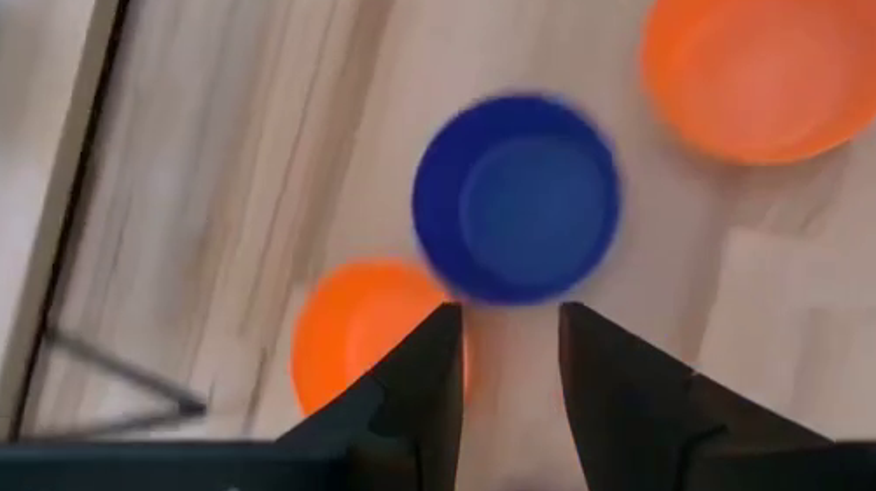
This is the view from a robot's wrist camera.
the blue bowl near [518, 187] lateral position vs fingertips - right by 0.9 in
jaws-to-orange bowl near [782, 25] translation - right by 6.4 in; up by 2.3 in; forward by 9.0 in
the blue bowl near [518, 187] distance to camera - 13.9 in
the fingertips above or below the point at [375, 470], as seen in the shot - above
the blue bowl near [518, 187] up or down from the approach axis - down
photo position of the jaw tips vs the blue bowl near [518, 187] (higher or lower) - lower
